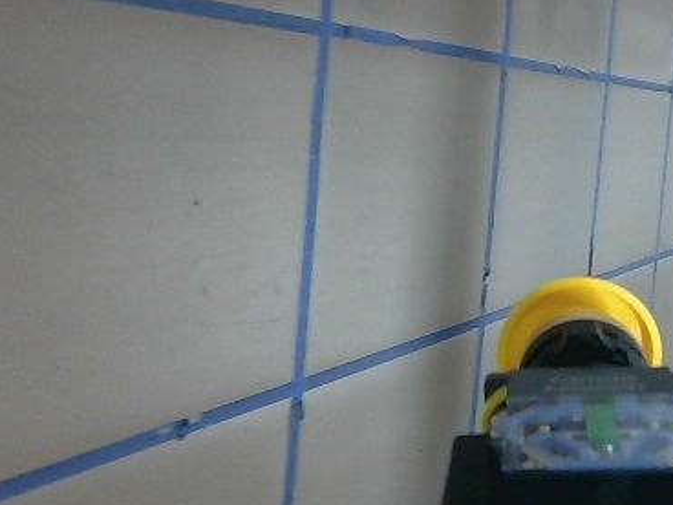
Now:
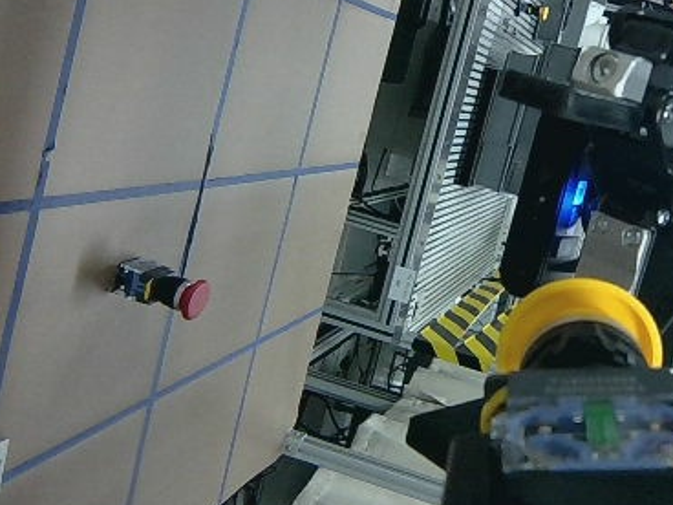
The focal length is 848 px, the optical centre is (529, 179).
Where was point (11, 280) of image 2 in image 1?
[472, 387]
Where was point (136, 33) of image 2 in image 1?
[533, 166]
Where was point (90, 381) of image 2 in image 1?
hidden
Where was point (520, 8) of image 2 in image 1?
out of view
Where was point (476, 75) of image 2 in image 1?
out of view
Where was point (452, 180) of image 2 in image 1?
out of view
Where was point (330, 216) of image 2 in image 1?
out of view
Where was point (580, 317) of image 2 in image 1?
moved
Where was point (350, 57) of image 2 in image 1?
out of view
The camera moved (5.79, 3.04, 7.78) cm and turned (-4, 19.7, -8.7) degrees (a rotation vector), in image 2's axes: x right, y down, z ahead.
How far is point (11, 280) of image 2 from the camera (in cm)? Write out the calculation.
Same point in image 1: (472, 387)
Lens distortion: small
Without the rotation = (472, 387) rotated by (4, -19.7, 8.7) degrees = (134, 306)
Shift in x = 134 - 11 = 123 px
Pixels from centre = 134 - 529 = -395 px
Depth = (focal length * move right - pixels from centre * move ahead) / shift = (848 * 5.79 - (-395) * 7.78) / 123 = (4909.92 - (-3073.1)) / 123 = 7983.02 / 123 = 64.9 cm
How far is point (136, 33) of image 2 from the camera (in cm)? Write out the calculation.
Same point in image 1: (533, 166)
Lens distortion: small
Without the rotation = (533, 166) rotated by (4, -19.7, 8.7) degrees = (237, 81)
Shift in x = 237 - 136 = 101 px
Pixels from centre = 237 - 529 = -292 px
Depth = (focal length * move right - pixels from centre * move ahead) / shift = (848 * 5.79 - (-292) * 7.78) / 101 = (4909.92 - (-2271.76)) / 101 = 7181.68 / 101 = 71.1 cm
